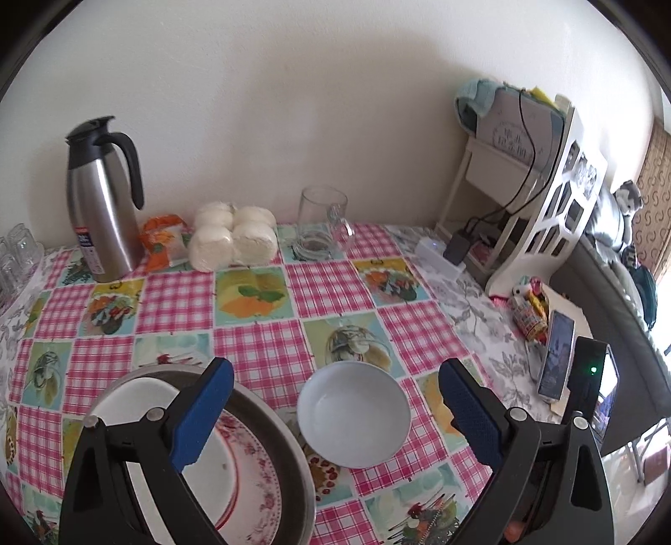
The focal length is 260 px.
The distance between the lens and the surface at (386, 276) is 18.4 inches.
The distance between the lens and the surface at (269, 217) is 16.7 inches.
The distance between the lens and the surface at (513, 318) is 18.7 inches.
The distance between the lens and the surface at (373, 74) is 15.1 inches.
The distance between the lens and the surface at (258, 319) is 13.6 inches.
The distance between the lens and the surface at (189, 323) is 12.4 inches.
